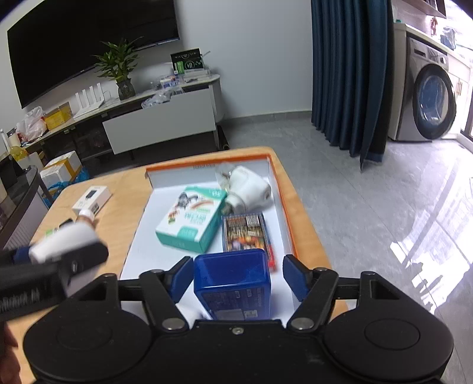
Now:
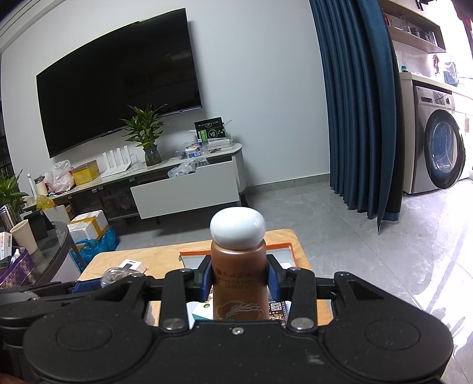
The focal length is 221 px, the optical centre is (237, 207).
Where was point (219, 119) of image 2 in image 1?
[197, 50]
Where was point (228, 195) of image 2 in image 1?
[204, 123]
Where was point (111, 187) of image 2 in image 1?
[84, 126]
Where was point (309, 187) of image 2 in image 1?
[289, 122]
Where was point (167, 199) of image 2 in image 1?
[141, 131]
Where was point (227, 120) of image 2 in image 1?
[205, 52]
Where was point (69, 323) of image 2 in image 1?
on the gripper
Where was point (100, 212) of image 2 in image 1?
[73, 153]
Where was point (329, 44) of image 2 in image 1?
out of view
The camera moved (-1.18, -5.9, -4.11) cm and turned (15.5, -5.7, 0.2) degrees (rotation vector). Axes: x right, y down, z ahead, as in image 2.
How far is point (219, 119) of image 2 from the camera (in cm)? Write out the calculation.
Match in image 1: (197, 50)
Lens distortion: too large to triangulate
Depth by eye ~ 138.0 cm
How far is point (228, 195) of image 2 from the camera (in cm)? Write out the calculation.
Match in image 1: (204, 123)
Lens distortion: too large to triangulate
Depth by eye ~ 122.9 cm
